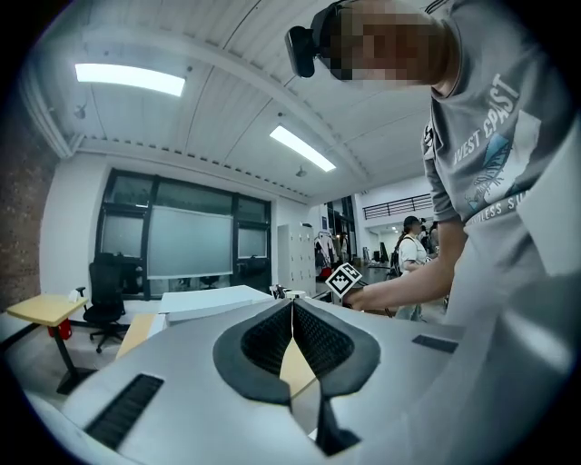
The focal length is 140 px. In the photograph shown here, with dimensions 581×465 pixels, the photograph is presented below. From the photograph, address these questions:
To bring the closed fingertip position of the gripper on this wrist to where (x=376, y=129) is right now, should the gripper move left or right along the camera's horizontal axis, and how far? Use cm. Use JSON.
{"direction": "right", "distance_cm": 127.1}

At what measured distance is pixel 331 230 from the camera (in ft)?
16.913

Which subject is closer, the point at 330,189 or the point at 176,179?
the point at 176,179

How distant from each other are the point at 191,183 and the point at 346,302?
326.0 centimetres

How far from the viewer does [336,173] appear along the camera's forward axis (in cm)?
289.1

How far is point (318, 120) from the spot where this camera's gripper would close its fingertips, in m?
2.037

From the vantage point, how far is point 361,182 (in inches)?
121.09

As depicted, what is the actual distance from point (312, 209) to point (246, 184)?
2407 millimetres

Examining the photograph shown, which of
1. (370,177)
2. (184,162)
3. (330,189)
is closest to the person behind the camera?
(184,162)

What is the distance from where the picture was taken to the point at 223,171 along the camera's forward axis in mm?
2480

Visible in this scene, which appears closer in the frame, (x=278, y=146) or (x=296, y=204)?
(x=278, y=146)

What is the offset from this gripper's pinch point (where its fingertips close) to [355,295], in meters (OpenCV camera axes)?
(0.170, 0.126, 0.230)

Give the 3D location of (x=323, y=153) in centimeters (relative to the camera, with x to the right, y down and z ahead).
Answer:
(57.5, -141.6, 222.8)

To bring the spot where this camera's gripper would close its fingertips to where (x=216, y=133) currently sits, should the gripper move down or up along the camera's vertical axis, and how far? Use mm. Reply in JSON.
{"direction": "up", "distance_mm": 1516}

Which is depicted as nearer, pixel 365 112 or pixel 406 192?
pixel 365 112

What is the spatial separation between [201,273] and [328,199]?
3644 mm

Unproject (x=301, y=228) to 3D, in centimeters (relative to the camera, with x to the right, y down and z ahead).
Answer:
(24.9, -7.6, 331.9)

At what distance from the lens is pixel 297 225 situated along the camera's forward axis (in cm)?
322.3

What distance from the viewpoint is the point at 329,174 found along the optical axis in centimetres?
296.7

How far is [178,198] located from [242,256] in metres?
1.846

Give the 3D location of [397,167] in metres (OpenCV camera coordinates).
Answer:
(2.362, -1.436, 2.446)

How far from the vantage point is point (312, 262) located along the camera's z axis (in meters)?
3.437

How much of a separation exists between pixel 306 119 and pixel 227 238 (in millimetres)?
2620

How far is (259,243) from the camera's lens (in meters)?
3.366

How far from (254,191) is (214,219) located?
3.646 ft

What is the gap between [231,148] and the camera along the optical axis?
2005 mm

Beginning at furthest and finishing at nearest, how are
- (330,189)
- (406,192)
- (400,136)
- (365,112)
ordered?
(406,192) > (330,189) > (400,136) > (365,112)
